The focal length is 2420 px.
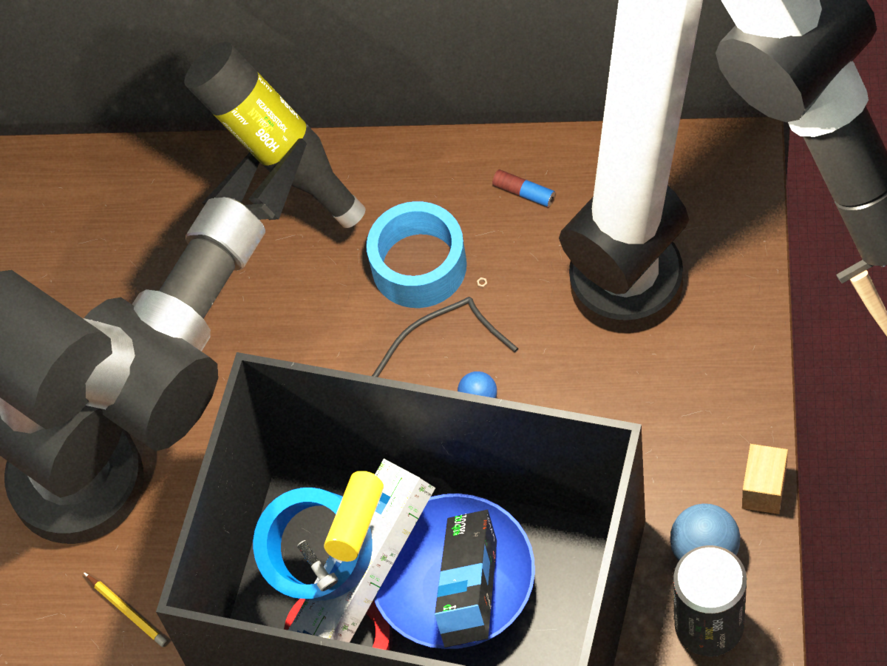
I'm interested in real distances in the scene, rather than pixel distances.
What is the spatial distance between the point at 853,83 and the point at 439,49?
671mm

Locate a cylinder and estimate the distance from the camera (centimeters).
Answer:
[354,516], 217.6 centimeters

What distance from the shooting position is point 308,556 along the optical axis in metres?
2.204

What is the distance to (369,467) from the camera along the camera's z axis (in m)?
2.387

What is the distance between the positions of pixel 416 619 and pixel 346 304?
14.23 inches

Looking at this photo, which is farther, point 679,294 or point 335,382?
point 679,294

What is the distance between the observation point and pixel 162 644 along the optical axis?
2337mm

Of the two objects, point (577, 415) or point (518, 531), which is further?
point (518, 531)

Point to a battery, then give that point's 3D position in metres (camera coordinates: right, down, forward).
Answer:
(523, 188), at (0.084, -0.151, 2.525)

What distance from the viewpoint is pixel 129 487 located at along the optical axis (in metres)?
2.389

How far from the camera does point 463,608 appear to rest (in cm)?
216.1

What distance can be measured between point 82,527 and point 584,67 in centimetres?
70.2

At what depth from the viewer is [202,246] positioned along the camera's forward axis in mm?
2325

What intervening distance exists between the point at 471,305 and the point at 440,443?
0.232 m

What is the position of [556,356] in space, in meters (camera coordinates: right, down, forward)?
(0.115, 0.024, 2.450)

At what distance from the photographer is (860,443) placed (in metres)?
3.112

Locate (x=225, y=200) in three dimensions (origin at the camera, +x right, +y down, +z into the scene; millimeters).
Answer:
(-211, -128, 2342)

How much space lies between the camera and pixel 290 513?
2258 millimetres

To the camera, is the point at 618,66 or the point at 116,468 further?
the point at 116,468
